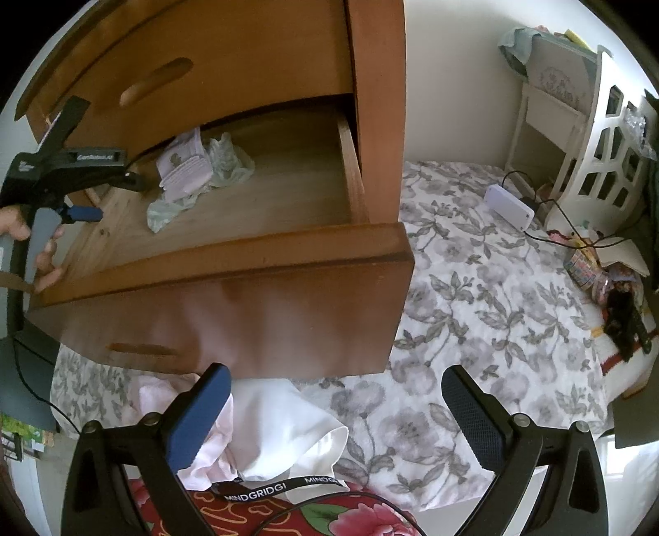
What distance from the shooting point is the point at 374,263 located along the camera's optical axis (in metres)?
0.079

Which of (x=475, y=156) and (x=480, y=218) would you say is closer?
(x=480, y=218)

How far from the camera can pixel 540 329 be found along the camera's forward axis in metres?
0.304

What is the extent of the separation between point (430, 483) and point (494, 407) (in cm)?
25.2

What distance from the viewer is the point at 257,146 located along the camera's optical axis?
12.24 inches

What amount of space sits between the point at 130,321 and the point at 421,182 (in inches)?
22.46

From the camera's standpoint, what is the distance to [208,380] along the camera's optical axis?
90 millimetres

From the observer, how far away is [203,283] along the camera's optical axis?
84 mm

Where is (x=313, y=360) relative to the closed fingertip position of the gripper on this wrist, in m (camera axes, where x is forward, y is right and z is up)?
(0.025, -0.014, -0.007)

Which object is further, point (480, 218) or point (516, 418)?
point (480, 218)

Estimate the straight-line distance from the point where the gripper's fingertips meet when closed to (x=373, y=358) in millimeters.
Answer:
36

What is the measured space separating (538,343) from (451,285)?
180 mm

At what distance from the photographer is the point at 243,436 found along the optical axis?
0.175m

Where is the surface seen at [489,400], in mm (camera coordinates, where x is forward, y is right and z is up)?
(75, 58, -41)

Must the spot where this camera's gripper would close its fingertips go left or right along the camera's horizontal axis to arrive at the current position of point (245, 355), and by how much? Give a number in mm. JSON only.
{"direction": "left", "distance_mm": 56}

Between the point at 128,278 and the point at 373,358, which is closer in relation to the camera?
the point at 128,278

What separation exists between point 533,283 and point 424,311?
0.756 feet

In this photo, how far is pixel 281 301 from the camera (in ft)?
0.313

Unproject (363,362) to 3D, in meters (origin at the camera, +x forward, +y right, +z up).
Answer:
(0.162, 0.020, -0.048)

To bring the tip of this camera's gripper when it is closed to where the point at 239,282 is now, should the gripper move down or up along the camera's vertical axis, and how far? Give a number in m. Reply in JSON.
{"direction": "up", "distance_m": 0.039}

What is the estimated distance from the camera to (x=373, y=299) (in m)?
0.096

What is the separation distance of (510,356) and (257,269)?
0.368 meters

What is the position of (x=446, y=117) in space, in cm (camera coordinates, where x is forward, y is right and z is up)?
(46.8, 27.6, 42.2)

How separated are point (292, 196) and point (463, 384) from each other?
238mm

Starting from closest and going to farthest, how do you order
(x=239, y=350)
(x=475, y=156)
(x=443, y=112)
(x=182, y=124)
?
(x=239, y=350) → (x=182, y=124) → (x=443, y=112) → (x=475, y=156)

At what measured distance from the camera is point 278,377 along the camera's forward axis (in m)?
0.191

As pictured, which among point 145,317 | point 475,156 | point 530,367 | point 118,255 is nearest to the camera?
point 145,317
